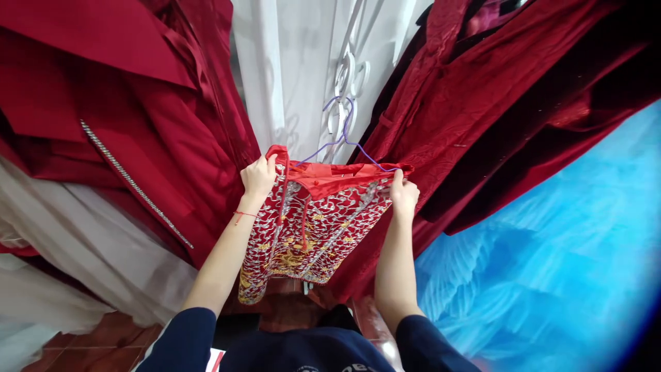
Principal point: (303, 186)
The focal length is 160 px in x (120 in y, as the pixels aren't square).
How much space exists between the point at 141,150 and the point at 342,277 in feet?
3.469

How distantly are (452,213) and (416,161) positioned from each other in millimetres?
217

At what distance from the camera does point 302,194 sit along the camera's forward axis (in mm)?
391

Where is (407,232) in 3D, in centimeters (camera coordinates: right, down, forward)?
(20.4, 12.1, 31.9)

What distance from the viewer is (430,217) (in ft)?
1.484

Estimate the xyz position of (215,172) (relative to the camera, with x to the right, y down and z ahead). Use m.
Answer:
(-0.228, -0.047, 0.422)

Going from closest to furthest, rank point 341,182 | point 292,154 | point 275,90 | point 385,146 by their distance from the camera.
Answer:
point 341,182 → point 385,146 → point 275,90 → point 292,154

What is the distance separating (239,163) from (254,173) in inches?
8.60

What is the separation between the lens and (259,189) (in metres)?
0.322

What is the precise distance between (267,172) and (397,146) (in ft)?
1.201

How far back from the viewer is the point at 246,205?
0.321 meters

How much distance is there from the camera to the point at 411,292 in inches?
11.36

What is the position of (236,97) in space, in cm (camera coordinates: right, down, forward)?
(-18.3, -32.0, 44.0)

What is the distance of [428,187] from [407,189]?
0.102m

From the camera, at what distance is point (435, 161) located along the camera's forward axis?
0.374m

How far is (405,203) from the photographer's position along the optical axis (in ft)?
1.086

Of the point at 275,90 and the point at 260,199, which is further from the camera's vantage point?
the point at 275,90

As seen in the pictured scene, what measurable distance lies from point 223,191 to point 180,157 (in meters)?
0.160

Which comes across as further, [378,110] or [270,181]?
[378,110]

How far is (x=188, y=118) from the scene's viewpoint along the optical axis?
315 millimetres

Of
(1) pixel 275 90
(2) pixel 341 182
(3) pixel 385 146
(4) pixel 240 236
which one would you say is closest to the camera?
(4) pixel 240 236

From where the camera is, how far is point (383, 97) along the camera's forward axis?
0.525 meters
